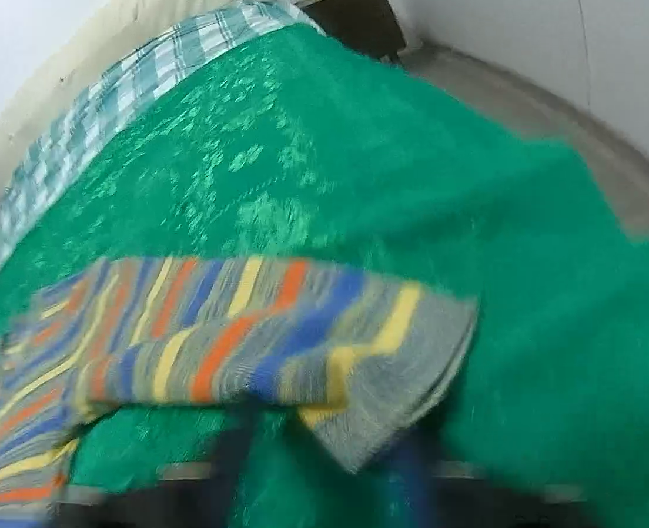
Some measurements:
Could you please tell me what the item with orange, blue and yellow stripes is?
It appears to be a striped knitted garment, such as a sweater.
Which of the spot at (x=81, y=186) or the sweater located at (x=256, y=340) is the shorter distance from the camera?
sweater located at (x=256, y=340)
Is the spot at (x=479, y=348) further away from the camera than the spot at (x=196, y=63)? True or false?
false
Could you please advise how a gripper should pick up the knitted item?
Pinch a fold of the soft fabric gently and lift it slowly so the knit doesn't snag or stretch.
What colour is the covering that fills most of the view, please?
Bright green
